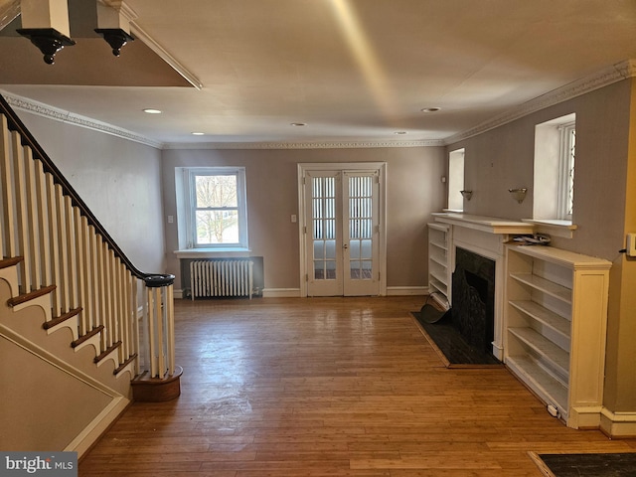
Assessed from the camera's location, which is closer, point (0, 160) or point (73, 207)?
point (0, 160)

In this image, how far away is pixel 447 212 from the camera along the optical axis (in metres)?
6.07

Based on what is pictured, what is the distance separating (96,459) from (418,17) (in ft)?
10.1

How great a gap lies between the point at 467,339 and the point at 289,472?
277 centimetres

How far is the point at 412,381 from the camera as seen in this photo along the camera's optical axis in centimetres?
352

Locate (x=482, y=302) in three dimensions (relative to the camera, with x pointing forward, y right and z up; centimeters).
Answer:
(418, 171, -67)

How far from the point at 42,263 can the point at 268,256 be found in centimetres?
428

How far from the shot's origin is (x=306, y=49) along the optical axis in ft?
7.31

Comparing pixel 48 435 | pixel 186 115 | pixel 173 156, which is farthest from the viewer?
pixel 173 156

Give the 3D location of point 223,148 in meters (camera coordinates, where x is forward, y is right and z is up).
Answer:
(6.32, -1.49, 1.42)

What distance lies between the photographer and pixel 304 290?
21.5 feet

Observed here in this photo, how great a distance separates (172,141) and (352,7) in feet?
16.2

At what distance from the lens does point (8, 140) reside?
6.68 ft

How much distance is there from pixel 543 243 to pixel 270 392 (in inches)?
103

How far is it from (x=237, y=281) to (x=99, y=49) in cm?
453

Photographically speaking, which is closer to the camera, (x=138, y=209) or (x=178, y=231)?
(x=138, y=209)

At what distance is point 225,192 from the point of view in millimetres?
6605

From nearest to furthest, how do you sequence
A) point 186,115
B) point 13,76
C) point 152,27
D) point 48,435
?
point 152,27 < point 48,435 < point 13,76 < point 186,115

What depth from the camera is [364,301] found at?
6.20 meters

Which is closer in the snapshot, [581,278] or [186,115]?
[581,278]

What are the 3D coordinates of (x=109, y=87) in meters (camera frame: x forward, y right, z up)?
(3.01, -1.56, 1.13)

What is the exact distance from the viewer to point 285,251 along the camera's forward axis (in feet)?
21.4

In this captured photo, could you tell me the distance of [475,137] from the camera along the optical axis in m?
5.00
